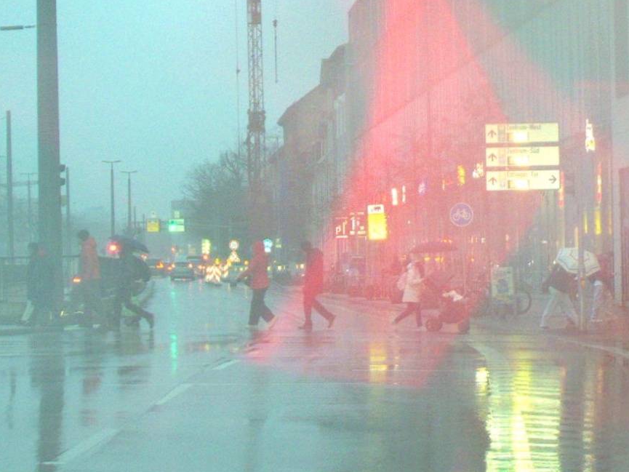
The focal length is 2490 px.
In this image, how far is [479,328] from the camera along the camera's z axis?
59965 millimetres

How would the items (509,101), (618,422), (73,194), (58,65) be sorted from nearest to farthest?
(58,65), (73,194), (618,422), (509,101)

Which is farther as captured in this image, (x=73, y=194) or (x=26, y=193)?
(x=73, y=194)

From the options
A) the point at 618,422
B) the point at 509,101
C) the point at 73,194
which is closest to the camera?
the point at 73,194

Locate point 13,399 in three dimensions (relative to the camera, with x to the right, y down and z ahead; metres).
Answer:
(-5.16, 2.79, 42.70)

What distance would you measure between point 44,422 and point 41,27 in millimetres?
9559

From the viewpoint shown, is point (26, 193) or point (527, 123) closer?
point (26, 193)

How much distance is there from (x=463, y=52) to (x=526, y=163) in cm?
303

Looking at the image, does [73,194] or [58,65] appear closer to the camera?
[58,65]

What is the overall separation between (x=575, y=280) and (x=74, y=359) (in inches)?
408

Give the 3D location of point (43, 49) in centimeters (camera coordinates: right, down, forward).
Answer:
(-463, -316, 4263)

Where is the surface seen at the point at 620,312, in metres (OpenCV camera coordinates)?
(7.32, 1.81, 59.58)

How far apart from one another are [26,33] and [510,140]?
19706mm

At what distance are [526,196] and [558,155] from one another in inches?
49.3

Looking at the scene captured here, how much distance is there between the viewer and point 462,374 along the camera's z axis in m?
60.0

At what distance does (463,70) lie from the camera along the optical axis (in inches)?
2357

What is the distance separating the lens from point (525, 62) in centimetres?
5969

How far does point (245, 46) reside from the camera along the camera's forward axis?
59.8m

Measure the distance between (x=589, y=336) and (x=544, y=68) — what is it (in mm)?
6459

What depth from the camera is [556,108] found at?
5974cm

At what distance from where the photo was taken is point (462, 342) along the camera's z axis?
5997cm

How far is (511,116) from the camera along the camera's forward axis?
6506cm

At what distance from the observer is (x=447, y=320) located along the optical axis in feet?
197
